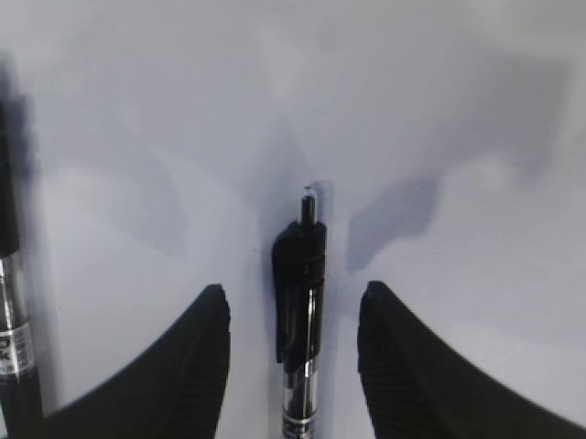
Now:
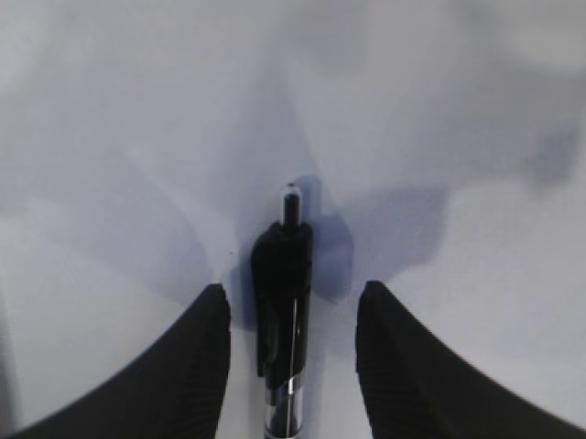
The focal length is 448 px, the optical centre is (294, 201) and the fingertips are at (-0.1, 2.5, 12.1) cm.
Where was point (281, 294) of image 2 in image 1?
[297, 286]
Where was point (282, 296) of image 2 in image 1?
[298, 288]
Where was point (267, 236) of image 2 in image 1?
[286, 234]
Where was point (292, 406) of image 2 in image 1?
[308, 389]
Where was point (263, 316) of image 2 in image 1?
[281, 307]
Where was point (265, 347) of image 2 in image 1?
[284, 335]
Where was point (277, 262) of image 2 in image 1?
[295, 256]
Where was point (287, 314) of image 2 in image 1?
[303, 303]
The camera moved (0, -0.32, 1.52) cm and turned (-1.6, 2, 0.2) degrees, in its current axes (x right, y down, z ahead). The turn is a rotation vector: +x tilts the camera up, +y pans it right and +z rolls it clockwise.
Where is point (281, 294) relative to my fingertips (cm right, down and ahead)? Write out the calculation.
In image 1: (297, 286)
Lens distortion: small
Without the rotation = (297, 286) rotated by (1.6, -2, -0.2) degrees = (282, 273)
Parallax in y = 273 - 294 = -21 px
Pixels from centre = 273 - 201 = 72 px
Depth = (focal length * move down - pixels from centre * move ahead) / parallax = (448 * (-0.32) - 72 * 1.52) / (-21) = (-143.36 - 109.44) / (-21) = -252.8 / (-21) = 12.0 cm
Right of the camera = (x - centre x) * depth / focal length = (281 - 294) * 12.0 / 448 = -0.3 cm
Down from the camera = (y - centre y) * depth / focal length = (294 - 201) * 12.0 / 448 = 2.5 cm
Offset = (right, down, depth) - fingertips = (-0.3, 2.5, 12.0) - (-0.1, 2.5, 12.1) = (-0.2, 0.0, -0.1) cm
Between the fingers? yes
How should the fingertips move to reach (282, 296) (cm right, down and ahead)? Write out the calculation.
In image 1: (298, 288)
Lens distortion: small
Without the rotation = (298, 288) rotated by (1.6, -2, -0.2) degrees = (283, 275)
Parallax in y = 275 - 296 = -21 px
Pixels from centre = 275 - 201 = 74 px
Depth = (focal length * move down - pixels from centre * move ahead) / parallax = (448 * (-0.32) - 74 * 1.52) / (-21) = (-143.36 - 112.48) / (-21) = -255.84 / (-21) = 12.2 cm
Right of the camera = (x - centre x) * depth / focal length = (282 - 294) * 12.2 / 448 = -0.3 cm
Down from the camera = (y - centre y) * depth / focal length = (296 - 201) * 12.2 / 448 = 2.6 cm
Offset = (right, down, depth) - fingertips = (-0.3, 2.6, 12.2) - (-0.1, 2.5, 12.1) = (-0.2, 0.1, 0.1) cm
Between the fingers? yes
